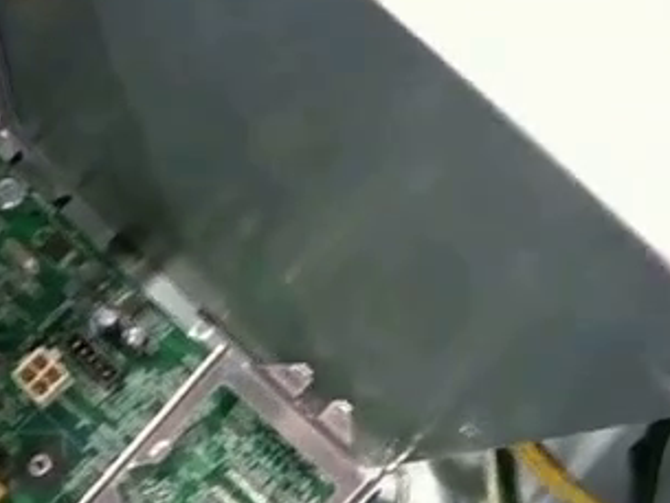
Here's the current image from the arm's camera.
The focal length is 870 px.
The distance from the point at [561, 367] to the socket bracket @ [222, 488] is 11.5 centimetres.
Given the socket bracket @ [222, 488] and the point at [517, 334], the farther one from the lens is the socket bracket @ [222, 488].
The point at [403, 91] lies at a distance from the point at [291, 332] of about 9.9 centimetres.
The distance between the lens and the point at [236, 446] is 21.5 centimetres.
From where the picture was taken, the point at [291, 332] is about 19.2 centimetres away.
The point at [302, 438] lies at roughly 19.9 centimetres from the camera.
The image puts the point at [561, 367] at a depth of 12.2 centimetres.
